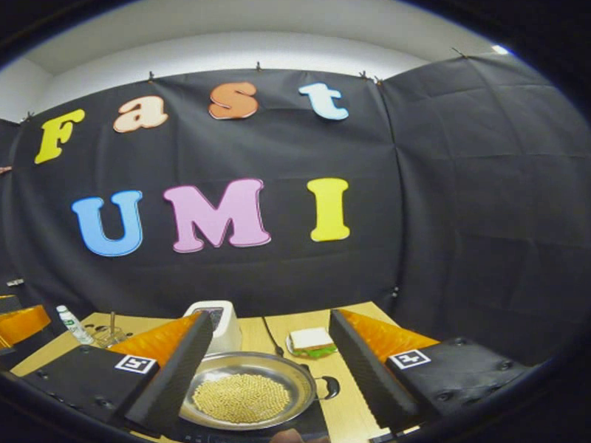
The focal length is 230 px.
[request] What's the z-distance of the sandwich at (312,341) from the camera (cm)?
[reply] 49.8cm.
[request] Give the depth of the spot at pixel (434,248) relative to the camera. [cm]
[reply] 75.9cm.
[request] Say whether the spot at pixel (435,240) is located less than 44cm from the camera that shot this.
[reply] No.
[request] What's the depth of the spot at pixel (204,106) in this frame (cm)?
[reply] 69.3cm.
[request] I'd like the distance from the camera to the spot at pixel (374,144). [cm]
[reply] 83.5cm.
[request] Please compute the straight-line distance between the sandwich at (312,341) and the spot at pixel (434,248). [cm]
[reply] 62.4cm.
